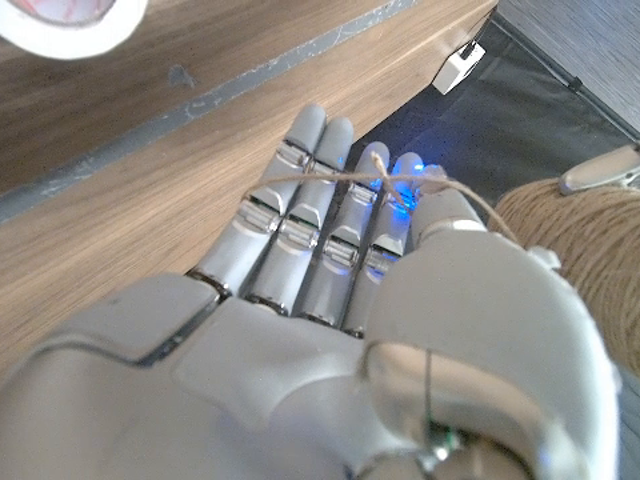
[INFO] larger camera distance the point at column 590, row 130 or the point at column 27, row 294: point at column 590, row 130
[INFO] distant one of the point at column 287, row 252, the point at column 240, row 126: point at column 240, row 126
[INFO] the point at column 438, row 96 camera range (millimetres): 777
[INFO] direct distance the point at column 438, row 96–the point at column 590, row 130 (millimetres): 450
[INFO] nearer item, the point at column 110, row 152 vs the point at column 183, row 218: point at column 110, row 152
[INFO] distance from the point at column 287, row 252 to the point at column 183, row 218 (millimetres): 277
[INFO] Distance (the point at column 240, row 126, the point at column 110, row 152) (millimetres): 121
